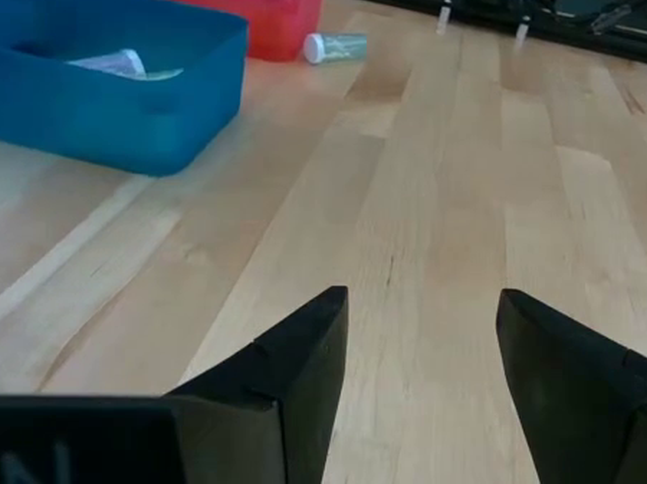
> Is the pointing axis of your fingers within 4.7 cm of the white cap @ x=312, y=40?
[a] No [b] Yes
a
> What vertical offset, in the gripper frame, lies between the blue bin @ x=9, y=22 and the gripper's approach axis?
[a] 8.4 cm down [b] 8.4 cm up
b
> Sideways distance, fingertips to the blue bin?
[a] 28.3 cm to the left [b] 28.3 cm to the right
a
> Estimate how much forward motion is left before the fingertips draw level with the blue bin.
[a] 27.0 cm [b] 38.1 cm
a
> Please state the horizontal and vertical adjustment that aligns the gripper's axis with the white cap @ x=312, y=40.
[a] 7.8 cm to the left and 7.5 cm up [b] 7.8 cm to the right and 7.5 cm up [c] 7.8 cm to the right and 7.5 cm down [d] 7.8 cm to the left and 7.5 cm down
a
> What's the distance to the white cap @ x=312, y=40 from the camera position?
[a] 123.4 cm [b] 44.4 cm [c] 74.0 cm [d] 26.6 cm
b
